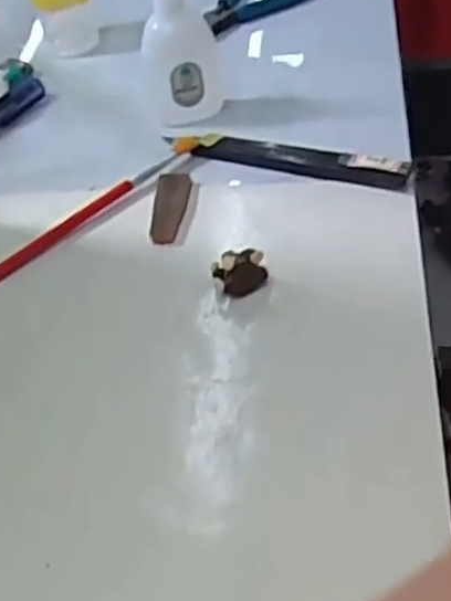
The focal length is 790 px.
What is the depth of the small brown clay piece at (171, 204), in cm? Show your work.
Opposite edges: (177, 172), (164, 245)
Actual size ≈ 3.8 cm
Size in pixels = √((177 - 164)² + (245 - 172)²) = 74 px
Depth = focal length × actual size / size in pixels = 790 × 3.8 / 74 = 40.6 cm
